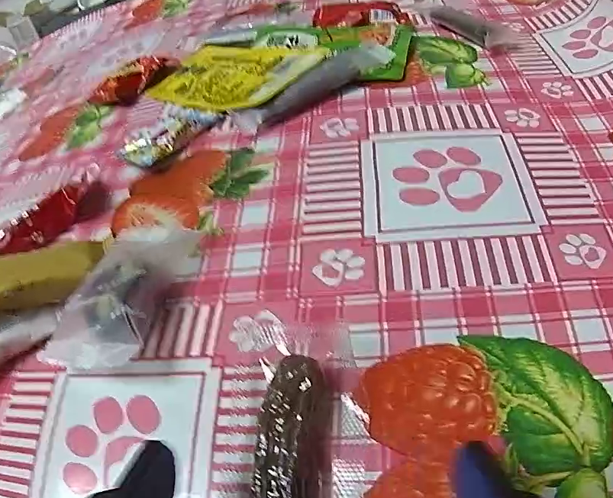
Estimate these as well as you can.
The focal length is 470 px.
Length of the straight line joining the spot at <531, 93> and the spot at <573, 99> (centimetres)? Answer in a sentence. I'd say 2.5 cm.
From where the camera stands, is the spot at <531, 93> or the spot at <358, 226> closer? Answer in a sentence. The closer one is the spot at <358, 226>.
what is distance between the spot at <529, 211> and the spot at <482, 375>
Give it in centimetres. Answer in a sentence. That's roughly 7.9 cm.
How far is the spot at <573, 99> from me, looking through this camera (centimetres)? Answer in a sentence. It's roughly 22.6 cm from the lens.
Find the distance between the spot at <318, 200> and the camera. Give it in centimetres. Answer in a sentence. That's 20.6 cm.
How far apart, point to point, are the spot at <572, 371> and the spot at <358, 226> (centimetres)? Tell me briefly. Straight line: 10.1 cm.
